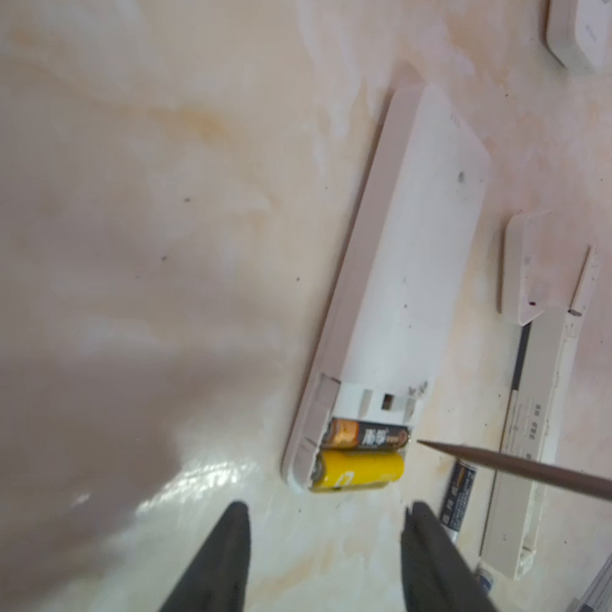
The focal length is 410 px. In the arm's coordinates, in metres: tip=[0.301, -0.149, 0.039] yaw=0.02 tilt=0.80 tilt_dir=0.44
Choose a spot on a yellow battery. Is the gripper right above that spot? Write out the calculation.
Yellow battery: at (361, 469)
Where the gripper would land: (242, 467)
Error right in the image ≈ 0.037 m
Error up in the image ≈ -0.011 m
Image right, in the arm's axes = (cos(yaw), sin(yaw)) = (cos(0.02), sin(0.02)) = (1.000, 0.020)
Image up, in the arm's axes = (-sin(yaw), cos(yaw)) = (-0.020, 1.000)
Move = error right · image right + error up · image up = 0.037 · (1.000, 0.020) + (-0.011) · (-0.020, 1.000) = (0.037, -0.010) m
Goal = tip + move = (0.301, -0.149) + (0.037, -0.010) = (0.338, -0.159) m
Length of the move = √(0.037² + (-0.010)²) = 0.038 m
Lined up (within 0.02 m)? 0.038 ≥ 0.02, so no
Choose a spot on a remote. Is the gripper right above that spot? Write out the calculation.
Remote: at (401, 258)
Where the gripper would land: (242, 467)
Error right in the image ≈ 0.048 m
Error up in the image ≈ 0.054 m
Image right, in the arm's axes = (cos(yaw), sin(yaw)) = (cos(0.02), sin(0.02)) = (1.000, 0.020)
Image up, in the arm's axes = (-sin(yaw), cos(yaw)) = (-0.020, 1.000)
Move = error right · image right + error up · image up = 0.048 · (1.000, 0.020) + 0.054 · (-0.020, 1.000) = (0.047, 0.055) m
Goal = tip + move = (0.301, -0.149) + (0.047, 0.055) = (0.348, -0.094) m
Length of the move = √(0.047² + 0.055²) = 0.072 m
Lined up (within 0.02 m)? 0.072 ≥ 0.02, so no
